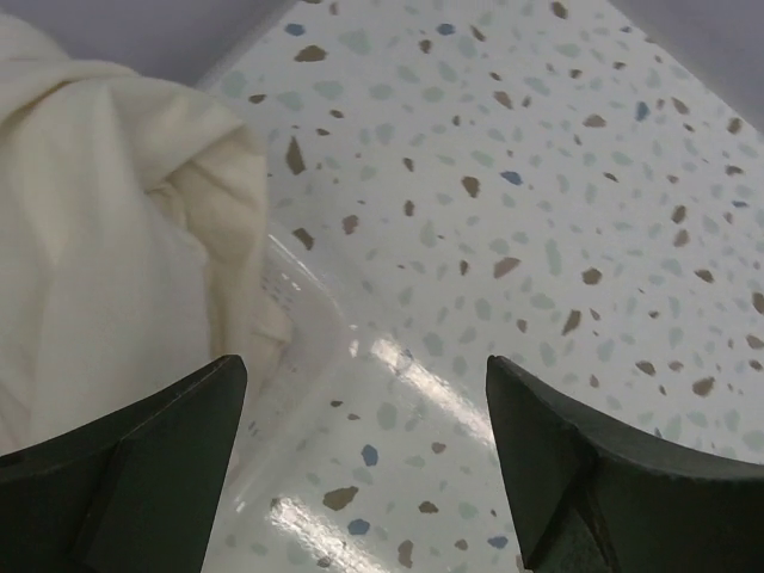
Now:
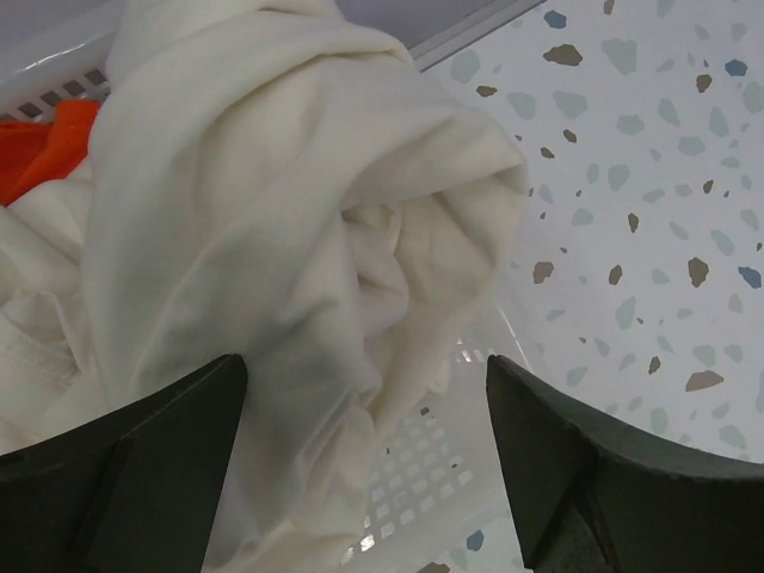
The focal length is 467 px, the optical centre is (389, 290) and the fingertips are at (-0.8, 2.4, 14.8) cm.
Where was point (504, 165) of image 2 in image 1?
[231, 127]
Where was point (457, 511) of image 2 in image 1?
[296, 407]
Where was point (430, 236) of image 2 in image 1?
[209, 209]
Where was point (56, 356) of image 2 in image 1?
out of view
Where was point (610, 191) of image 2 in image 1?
[382, 146]
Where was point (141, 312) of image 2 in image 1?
out of view
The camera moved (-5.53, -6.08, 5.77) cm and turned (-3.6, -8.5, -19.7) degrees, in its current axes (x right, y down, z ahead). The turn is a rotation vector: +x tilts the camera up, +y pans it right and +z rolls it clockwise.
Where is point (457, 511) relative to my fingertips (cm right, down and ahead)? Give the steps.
Same point in image 1: (296, 407)
Lens distortion: small
Corrected for the turn = (296, 407) rotated by (3.6, 8.5, 19.7) degrees = (338, 349)
Shift in y = 349 - 511 = -162 px
Pixels from centre = 349 - 290 = 59 px
Depth = (focal length * move down - pixels from centre * move ahead) / shift = (467 * (-6.08) - 59 * 5.77) / (-162) = (-2839.36 - 340.43) / (-162) = -3179.79 / (-162) = 19.6 cm
Right of the camera = (x - centre x) * depth / focal length = (457 - 389) * 19.6 / 467 = 2.9 cm
Down from the camera = (y - centre y) * depth / focal length = (511 - 290) * 19.6 / 467 = 9.3 cm
From the fingertips = (right, down, depth) - fingertips = (2.9, 9.3, 19.6) - (-0.8, 2.4, 14.8) = (3.7, 6.9, 4.8) cm
Between the fingers? no
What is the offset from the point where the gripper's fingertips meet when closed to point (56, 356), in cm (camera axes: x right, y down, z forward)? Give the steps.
Same point in image 1: out of view, so can't triangulate
Estimated depth: about 16.4 cm
Right of the camera: about -11.9 cm
Down from the camera: about 2.4 cm
From the fingertips = (right, down, depth) - fingertips = (-11.9, 2.4, 16.4) - (-0.8, 2.4, 14.8) = (-11.1, 0.0, 1.6) cm
Between the fingers? no
